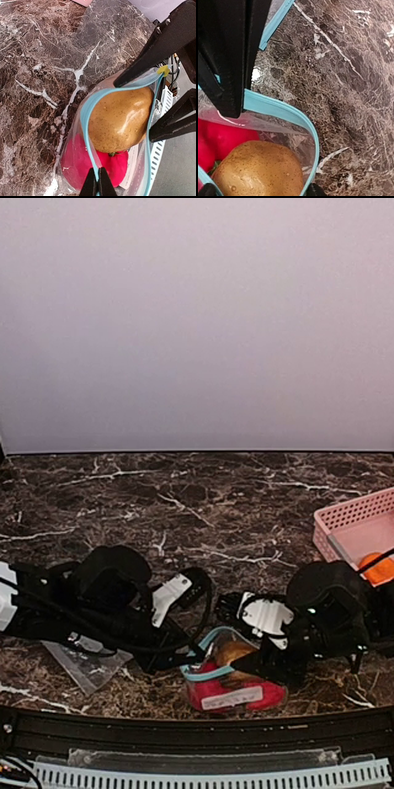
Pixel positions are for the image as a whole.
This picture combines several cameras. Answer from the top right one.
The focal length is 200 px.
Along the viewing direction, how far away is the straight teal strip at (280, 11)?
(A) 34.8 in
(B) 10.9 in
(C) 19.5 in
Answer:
B
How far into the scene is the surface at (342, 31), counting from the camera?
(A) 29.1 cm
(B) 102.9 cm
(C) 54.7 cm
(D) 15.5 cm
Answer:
A
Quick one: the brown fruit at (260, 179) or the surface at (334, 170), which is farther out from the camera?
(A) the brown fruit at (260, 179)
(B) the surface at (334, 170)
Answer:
B
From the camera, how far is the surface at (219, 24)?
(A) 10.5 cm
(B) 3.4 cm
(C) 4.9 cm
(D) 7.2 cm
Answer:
D
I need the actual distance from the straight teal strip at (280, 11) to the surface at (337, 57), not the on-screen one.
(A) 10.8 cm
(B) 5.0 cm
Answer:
A
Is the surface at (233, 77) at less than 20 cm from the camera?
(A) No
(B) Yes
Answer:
B
